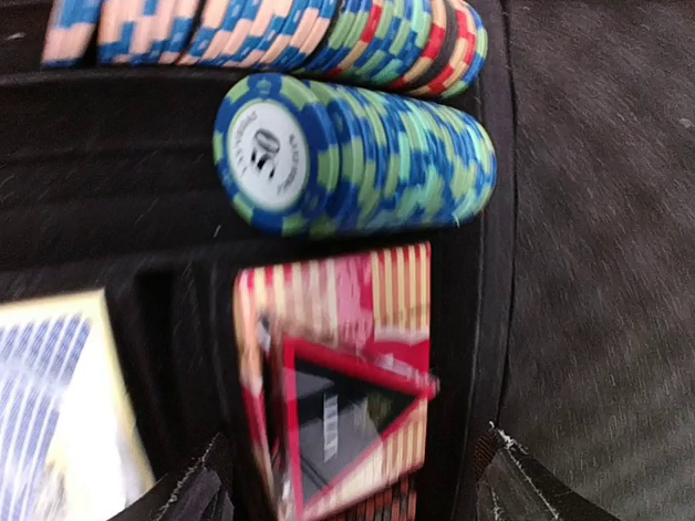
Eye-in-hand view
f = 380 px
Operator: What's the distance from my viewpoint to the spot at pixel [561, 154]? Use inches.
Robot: 4.7 in.
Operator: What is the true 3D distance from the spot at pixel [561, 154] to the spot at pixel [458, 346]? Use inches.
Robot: 3.1 in.
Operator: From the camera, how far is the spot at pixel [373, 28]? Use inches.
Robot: 3.2 in.
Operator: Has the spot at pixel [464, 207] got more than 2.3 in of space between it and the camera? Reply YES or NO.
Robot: YES.
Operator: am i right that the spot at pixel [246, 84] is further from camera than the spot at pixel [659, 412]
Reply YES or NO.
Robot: NO.
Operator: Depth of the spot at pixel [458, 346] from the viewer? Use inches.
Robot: 5.0 in.
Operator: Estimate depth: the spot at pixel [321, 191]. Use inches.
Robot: 3.2 in.
